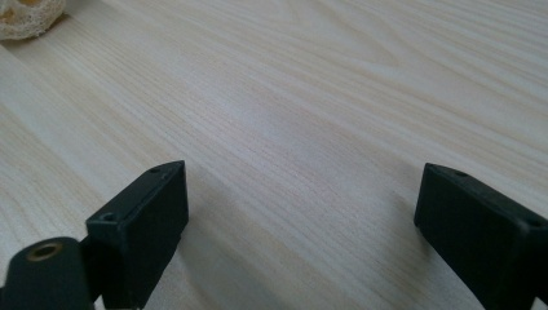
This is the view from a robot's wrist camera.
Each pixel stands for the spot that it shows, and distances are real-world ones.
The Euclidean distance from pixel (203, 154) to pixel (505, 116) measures 13.2 centimeters.
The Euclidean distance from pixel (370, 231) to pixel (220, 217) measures 5.4 centimeters.
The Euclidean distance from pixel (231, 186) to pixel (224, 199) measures 0.6 centimeters.
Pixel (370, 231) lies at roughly 9.9 centimeters from the camera.
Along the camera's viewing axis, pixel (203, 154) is 11.4 centimeters out.
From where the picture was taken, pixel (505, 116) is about 12.3 centimeters away.
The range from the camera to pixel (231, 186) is 10.7 centimeters.
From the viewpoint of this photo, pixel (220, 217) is 10.2 centimeters away.
